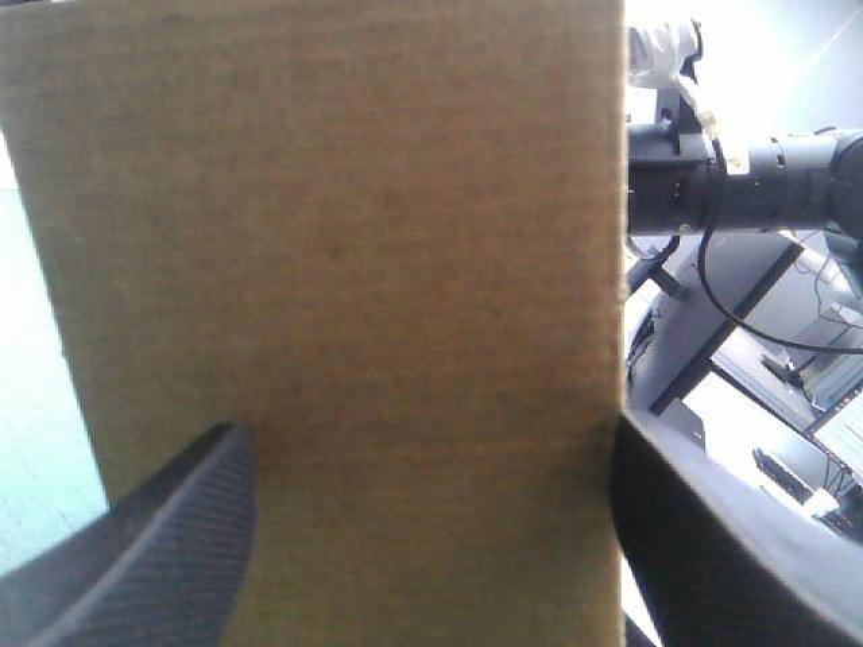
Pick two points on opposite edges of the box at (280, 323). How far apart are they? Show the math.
Real size: about 9.4 cm
Endpoints: (58, 323), (620, 323)
Size in pixels = 620 - 58 = 562 px
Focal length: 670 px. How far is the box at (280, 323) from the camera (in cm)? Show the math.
Distance from the camera = focal length * real size / size in pixels = 670 * 9.4 / 562 = 11.2 cm
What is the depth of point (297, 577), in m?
0.126
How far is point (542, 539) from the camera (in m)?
0.122
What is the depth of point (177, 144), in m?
0.104
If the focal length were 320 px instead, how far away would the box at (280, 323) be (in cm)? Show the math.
Distance from the camera = focal length * real size / size in pixels = 320 * 9.4 / 562 = 5.4 cm
